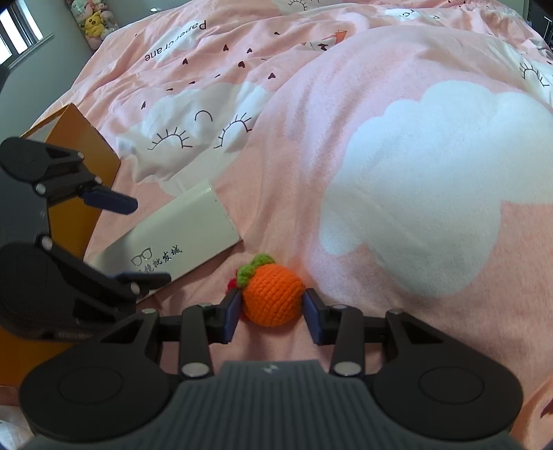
3D dist the spot at column 440, row 228 to the spot at column 200, row 124 = 0.29 m.
3D dist the spot at column 333, row 52 to the spot at column 331, row 80 = 0.05 m.
3D dist the spot at column 244, row 298 to the spot at column 272, row 269 = 0.02 m.
sensor-to-spot at column 440, row 228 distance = 0.08 m.
camera-to-spot at column 244, row 298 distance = 0.14 m.
